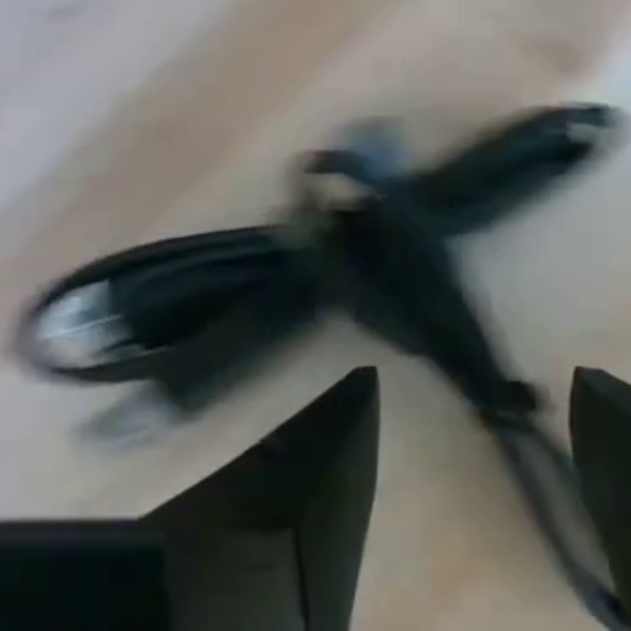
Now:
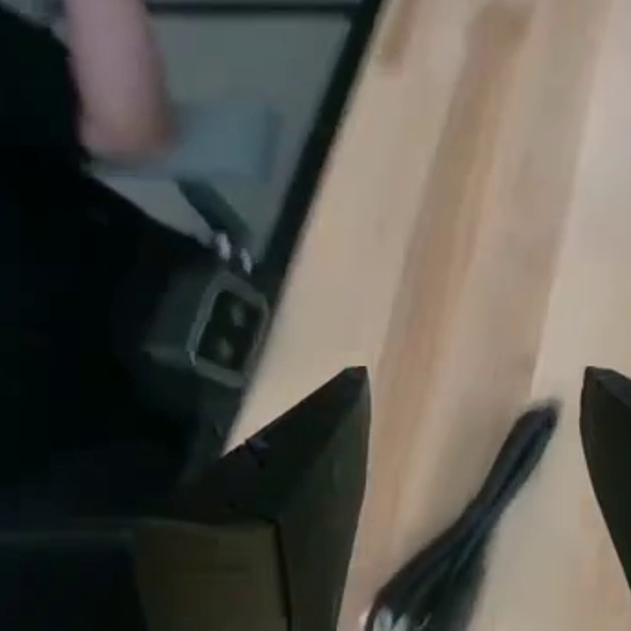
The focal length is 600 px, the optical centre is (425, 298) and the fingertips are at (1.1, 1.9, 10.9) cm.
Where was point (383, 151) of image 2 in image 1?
out of view
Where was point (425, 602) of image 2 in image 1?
[165, 316]
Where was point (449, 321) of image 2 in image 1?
out of view
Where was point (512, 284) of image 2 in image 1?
out of view
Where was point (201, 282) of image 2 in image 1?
out of view
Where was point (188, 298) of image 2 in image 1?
out of view
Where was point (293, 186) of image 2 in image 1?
out of view
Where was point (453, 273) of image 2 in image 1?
out of view
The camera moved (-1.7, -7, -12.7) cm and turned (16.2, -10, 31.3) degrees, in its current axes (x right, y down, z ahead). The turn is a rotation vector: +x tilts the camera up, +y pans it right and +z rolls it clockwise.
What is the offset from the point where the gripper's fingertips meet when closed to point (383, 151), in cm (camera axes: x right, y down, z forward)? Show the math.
Same point in image 1: out of view, so can't triangulate
Depth by eye: about 33.5 cm
Right of the camera = (x - centre x) * depth / focal length = (383 - 425) * 33.5 / 600 = -2.3 cm
Down from the camera = (y - centre y) * depth / focal length = (151 - 298) * 33.5 / 600 = -8.2 cm
From the fingertips = (right, down, depth) - fingertips = (-2.3, -8.2, 33.5) - (1.1, 1.9, 10.9) = (-3.4, -10.1, 22.6) cm
Would the fingertips close on that exact spot? no
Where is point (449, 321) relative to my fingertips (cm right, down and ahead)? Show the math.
Same point in image 1: out of view, so can't triangulate
Depth by eye: about 29.0 cm
Right of the camera = (x - centre x) * depth / focal length = (449 - 425) * 29.0 / 600 = 1.2 cm
Down from the camera = (y - centre y) * depth / focal length = (321 - 298) * 29.0 / 600 = 1.1 cm
From the fingertips = (right, down, depth) - fingertips = (1.2, 1.1, 29.0) - (1.1, 1.9, 10.9) = (0.1, -0.8, 18.1) cm
Would the fingertips close on that exact spot? no
